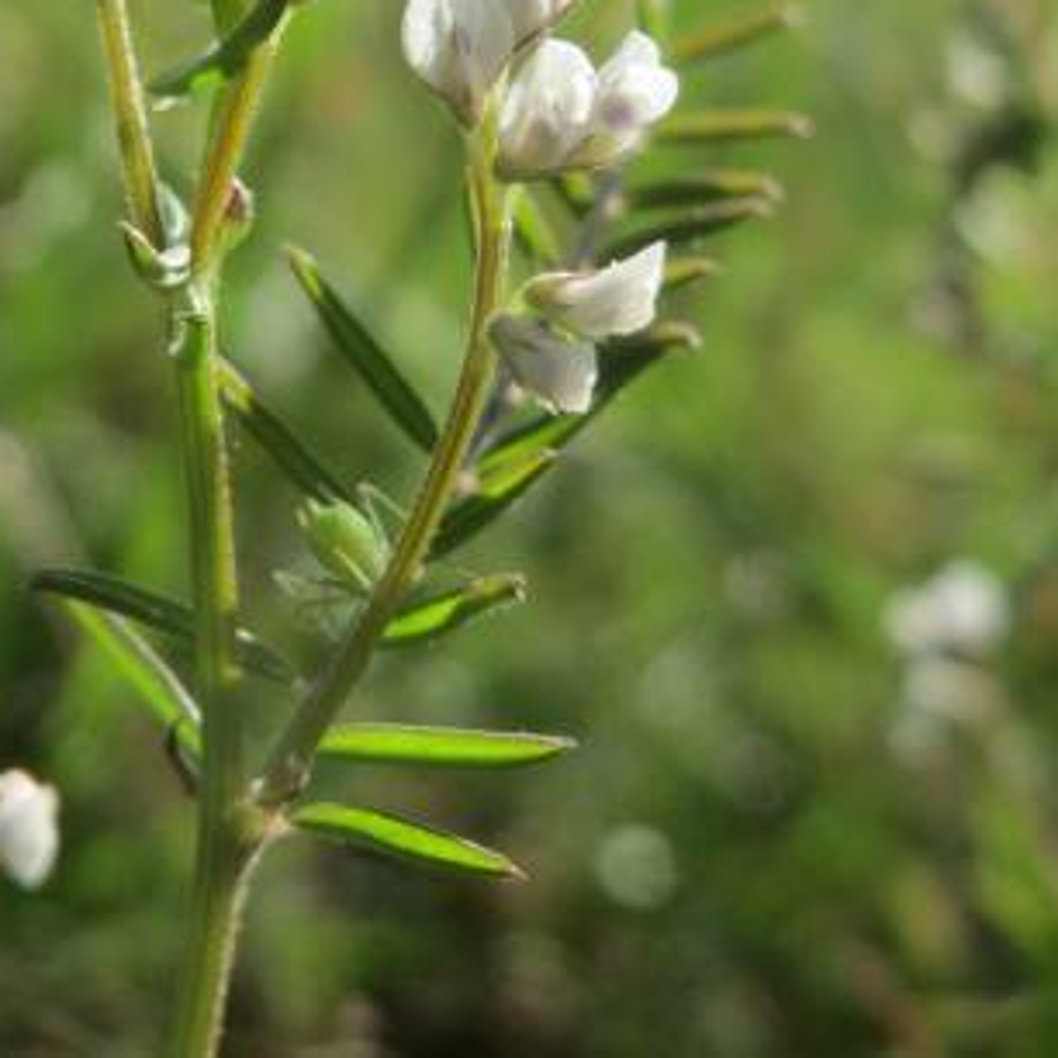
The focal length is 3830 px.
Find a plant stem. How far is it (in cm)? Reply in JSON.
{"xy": [423, 506], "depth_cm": 9.6}
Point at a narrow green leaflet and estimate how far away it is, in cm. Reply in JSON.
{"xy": [157, 613], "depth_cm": 10.0}
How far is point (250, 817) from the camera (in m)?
0.096
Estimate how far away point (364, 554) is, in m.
0.099
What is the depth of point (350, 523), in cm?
9.9
